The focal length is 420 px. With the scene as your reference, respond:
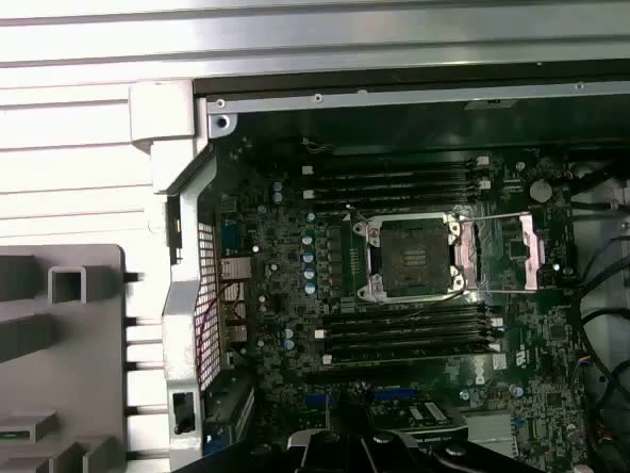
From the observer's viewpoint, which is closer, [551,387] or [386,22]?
[551,387]

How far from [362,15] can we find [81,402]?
43.0 cm

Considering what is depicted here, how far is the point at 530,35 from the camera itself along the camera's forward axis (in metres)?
0.39

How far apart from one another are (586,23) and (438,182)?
8.38 inches

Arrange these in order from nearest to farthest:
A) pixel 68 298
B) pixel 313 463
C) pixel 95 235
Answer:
pixel 313 463 → pixel 68 298 → pixel 95 235

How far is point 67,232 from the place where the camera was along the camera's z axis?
38.2 centimetres

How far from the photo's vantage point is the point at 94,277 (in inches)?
13.69

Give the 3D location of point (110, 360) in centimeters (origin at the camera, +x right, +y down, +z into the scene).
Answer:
(-18.1, 11.0, 37.1)

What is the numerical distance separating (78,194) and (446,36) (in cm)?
36.7

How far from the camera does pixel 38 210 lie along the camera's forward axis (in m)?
0.38

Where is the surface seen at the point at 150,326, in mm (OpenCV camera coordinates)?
(-147, 81, 378)

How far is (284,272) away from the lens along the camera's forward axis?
1.184 feet

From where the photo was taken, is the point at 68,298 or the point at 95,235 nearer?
the point at 68,298

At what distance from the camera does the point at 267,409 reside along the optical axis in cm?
35.5

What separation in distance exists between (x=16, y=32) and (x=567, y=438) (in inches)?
24.08

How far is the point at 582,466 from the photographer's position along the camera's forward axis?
1.158 ft

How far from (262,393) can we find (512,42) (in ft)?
1.28

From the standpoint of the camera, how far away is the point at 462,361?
0.36 m

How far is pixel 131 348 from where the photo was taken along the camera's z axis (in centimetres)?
37.7

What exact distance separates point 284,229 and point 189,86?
168 millimetres

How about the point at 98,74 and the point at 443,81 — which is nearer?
the point at 443,81

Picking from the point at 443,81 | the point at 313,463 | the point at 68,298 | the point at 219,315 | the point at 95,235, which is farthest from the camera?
the point at 95,235

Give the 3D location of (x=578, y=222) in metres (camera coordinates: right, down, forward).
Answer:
(0.242, -0.013, 0.380)
